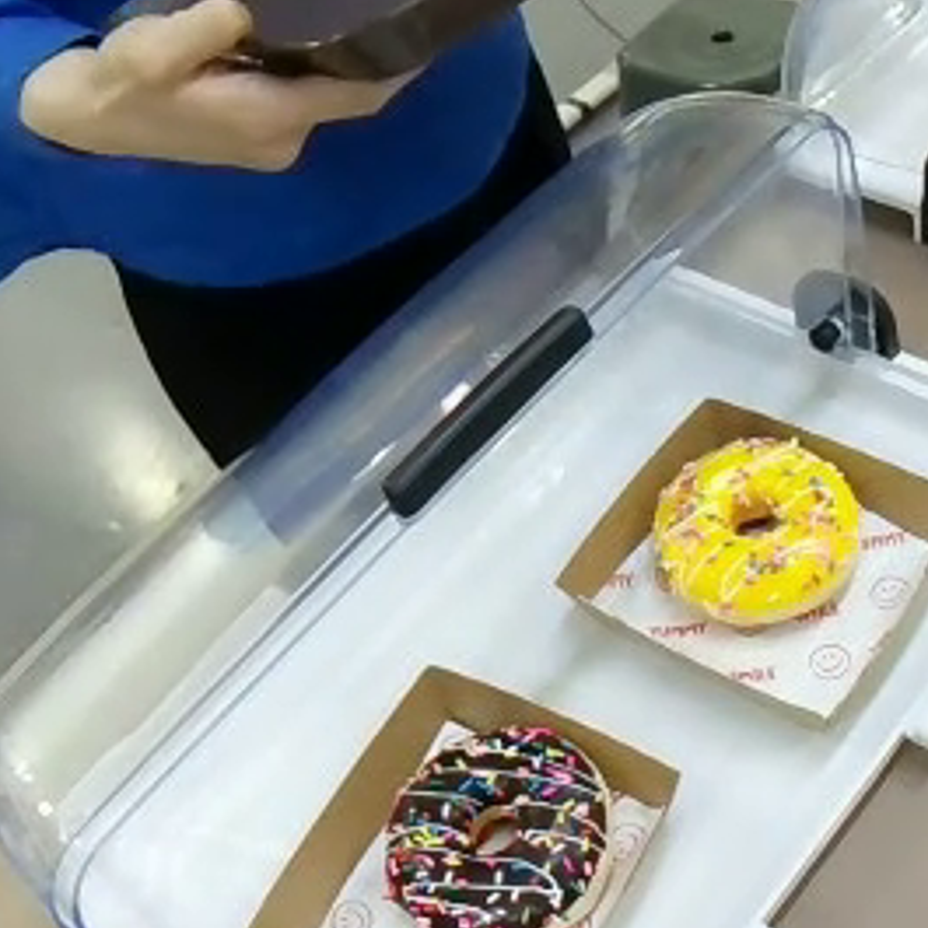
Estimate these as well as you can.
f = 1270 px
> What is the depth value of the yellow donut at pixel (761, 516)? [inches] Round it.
I'd say 23 inches.
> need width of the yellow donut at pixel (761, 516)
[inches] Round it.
Something like 4 inches.
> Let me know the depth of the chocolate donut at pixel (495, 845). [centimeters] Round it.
Around 49 centimeters.
